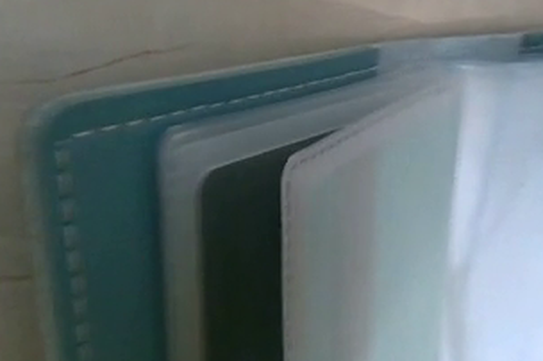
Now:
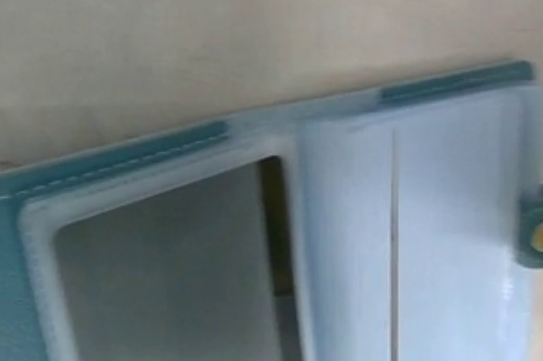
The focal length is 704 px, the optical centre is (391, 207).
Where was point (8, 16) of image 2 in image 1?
out of view
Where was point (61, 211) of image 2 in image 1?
moved
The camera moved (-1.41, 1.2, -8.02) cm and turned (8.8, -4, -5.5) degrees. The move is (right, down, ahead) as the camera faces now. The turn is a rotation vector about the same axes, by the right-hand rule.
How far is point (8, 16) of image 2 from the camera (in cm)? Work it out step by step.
Match in image 1: out of view, so can't triangulate
Estimated depth: about 12.0 cm
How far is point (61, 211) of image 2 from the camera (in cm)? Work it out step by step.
Match in image 1: it moved, so can't triangulate
Estimated depth: about 11.9 cm
